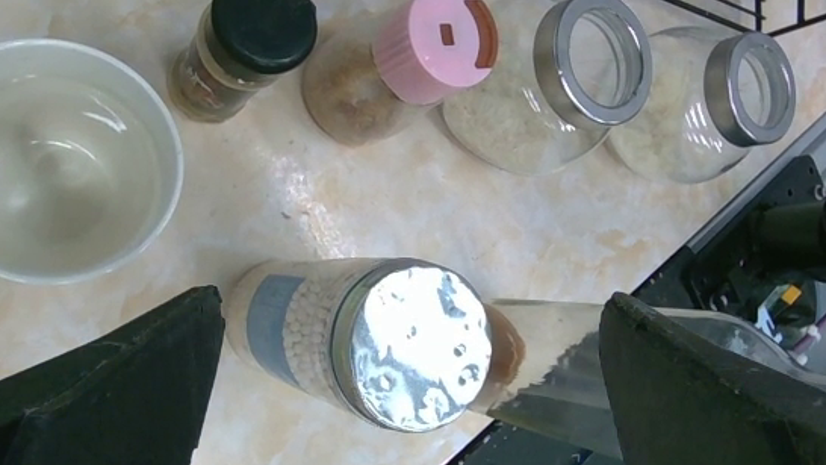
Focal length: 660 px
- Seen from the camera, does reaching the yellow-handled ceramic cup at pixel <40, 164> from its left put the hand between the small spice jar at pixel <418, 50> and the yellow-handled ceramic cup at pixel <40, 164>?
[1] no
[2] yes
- 1
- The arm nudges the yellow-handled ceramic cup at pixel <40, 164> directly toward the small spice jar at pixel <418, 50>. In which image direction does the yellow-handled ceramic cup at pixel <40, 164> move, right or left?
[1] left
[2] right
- 2
